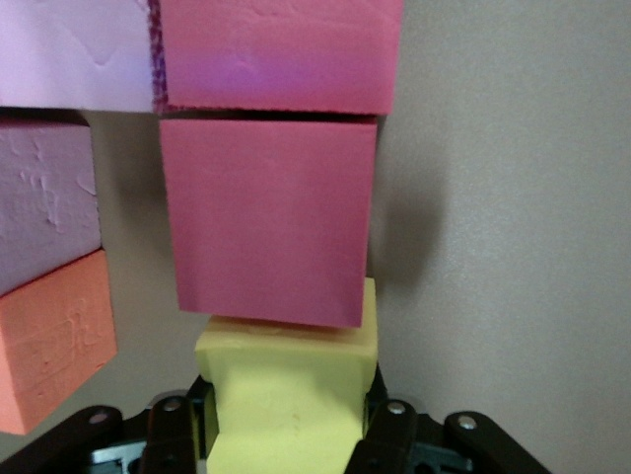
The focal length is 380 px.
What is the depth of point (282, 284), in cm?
11.4
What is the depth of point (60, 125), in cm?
15.7
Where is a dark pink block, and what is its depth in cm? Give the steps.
Pixel: (270, 197)
Edge pixels: (267, 319), (268, 121)
Apparent size = sqrt((268 - 267)^2 + (319 - 121)^2) = 198 px
True size: about 5.8 cm
Distance = focal length * true size / apparent size = 380 * 5.8 / 198 = 11.1 cm
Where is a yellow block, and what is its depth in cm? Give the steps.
Pixel: (292, 384)
Edge pixels: (214, 384), (372, 375)
Apparent size = sqrt((372 - 214)^2 + (384 - 375)^2) = 158 px
True size: about 5.4 cm
Distance = focal length * true size / apparent size = 380 * 5.4 / 158 = 13.0 cm
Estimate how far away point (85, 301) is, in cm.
18.1
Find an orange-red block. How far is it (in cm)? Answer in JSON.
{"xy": [57, 338], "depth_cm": 16.7}
